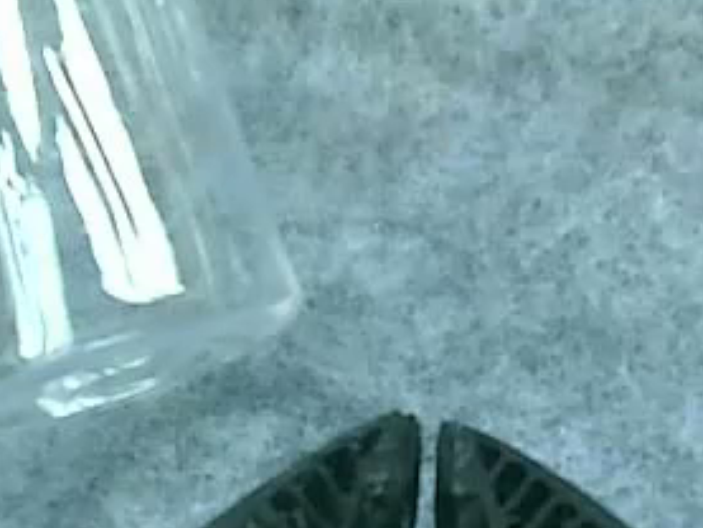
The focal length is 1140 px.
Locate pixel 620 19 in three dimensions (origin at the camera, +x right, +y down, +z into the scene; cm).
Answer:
(3.3, -3.1, 13.9)

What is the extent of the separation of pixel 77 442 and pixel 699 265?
0.255 feet

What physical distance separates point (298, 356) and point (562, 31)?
5.2 cm

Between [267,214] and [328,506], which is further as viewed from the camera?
[267,214]

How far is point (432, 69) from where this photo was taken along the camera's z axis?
142 millimetres

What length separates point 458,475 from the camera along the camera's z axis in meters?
0.116

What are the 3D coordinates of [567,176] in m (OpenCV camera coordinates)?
(0.026, -0.011, 0.138)

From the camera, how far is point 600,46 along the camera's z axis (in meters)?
0.139

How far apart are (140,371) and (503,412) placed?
4.4cm

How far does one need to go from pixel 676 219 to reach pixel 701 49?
0.85 inches

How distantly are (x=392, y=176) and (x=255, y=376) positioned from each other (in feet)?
0.097

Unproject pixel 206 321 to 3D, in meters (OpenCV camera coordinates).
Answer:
(-0.017, 0.007, 0.143)

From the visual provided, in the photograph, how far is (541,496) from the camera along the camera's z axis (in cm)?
11.2

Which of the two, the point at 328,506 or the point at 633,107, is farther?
the point at 633,107

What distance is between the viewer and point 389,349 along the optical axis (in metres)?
0.139

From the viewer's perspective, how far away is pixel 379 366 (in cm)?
13.9

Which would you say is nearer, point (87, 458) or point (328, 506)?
point (328, 506)

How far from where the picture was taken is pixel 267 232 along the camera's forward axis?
143 mm

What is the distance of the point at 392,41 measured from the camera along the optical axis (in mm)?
144

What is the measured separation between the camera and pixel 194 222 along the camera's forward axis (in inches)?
5.72

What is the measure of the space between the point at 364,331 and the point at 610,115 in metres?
0.040
